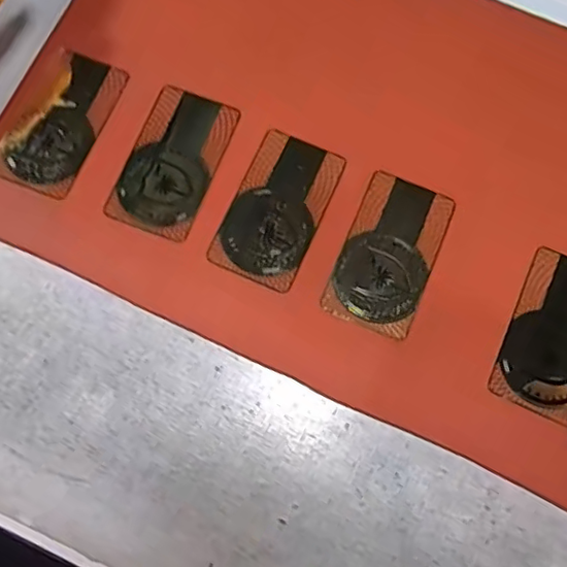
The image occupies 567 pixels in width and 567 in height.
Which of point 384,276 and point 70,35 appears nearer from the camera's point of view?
point 384,276

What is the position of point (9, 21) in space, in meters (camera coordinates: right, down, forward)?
(-0.165, -0.158, 0.366)

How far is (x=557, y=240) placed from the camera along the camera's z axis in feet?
1.088

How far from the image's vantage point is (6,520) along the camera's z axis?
0.295m

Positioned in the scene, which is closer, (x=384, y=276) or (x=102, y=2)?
(x=384, y=276)

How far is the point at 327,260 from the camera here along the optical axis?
324mm

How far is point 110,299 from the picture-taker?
0.325 m

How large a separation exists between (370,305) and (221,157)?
117 millimetres

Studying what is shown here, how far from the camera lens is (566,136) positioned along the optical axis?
368 millimetres

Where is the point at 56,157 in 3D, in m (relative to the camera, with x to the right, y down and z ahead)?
(-0.127, -0.070, 0.337)

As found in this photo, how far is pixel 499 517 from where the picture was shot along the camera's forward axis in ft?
0.989

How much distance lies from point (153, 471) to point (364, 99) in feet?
0.802

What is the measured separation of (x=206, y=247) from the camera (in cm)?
32.5

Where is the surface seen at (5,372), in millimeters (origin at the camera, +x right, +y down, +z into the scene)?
(-144, 46, 313)

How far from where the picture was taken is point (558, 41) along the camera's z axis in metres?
0.377

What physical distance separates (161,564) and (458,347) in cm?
18.2

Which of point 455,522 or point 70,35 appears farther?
point 70,35

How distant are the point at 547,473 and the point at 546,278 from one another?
100 millimetres

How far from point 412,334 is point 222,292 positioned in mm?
103

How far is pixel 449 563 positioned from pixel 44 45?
361 millimetres

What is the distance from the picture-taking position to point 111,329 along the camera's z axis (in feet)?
1.053
